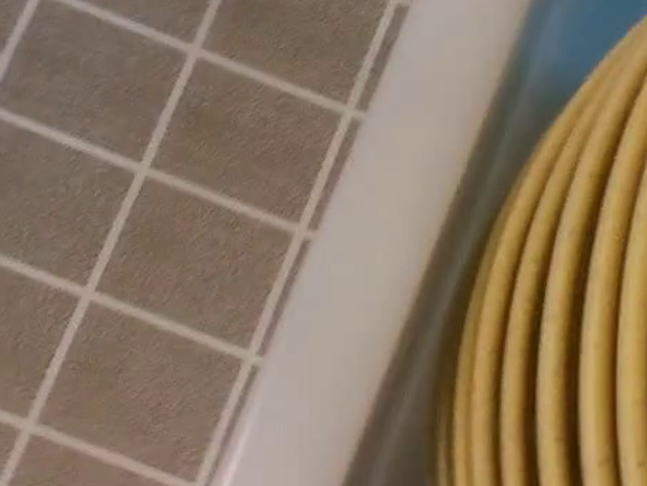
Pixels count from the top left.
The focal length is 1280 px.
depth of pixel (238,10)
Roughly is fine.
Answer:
376 millimeters
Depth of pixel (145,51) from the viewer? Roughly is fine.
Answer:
371 millimeters
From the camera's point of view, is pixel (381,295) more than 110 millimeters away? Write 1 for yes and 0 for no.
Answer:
1
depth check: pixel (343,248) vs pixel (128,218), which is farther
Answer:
pixel (128,218)
